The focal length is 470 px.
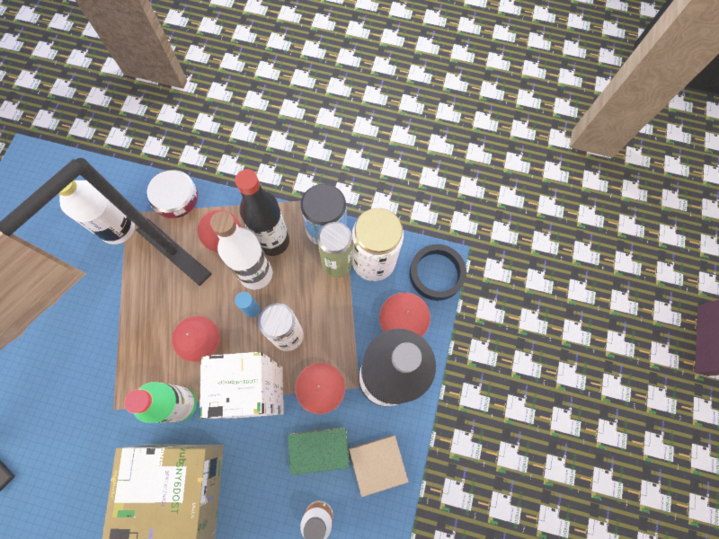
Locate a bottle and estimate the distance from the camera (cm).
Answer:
[261, 214], 69.2 cm

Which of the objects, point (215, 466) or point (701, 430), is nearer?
point (215, 466)

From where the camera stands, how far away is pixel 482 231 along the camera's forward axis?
1851 mm

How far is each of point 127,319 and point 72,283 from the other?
133mm

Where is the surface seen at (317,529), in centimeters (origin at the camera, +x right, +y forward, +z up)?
(-5.6, 62.5, -34.7)

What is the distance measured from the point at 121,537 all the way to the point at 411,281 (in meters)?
0.565

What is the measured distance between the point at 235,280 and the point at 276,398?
237 mm

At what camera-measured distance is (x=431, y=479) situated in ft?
5.174

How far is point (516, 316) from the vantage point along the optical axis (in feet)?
5.743

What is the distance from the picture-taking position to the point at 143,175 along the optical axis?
2.905 feet

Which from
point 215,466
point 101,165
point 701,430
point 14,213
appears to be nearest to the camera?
point 14,213

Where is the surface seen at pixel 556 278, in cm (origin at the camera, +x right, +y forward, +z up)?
(75.8, 179.9, -3.3)

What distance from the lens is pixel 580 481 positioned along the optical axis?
1.585 m

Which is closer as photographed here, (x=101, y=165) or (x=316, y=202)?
(x=316, y=202)

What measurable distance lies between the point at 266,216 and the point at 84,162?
243 millimetres

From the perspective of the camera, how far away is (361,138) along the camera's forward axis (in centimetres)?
196.4

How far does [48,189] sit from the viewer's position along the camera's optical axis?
20.69 inches

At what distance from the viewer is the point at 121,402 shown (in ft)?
2.499
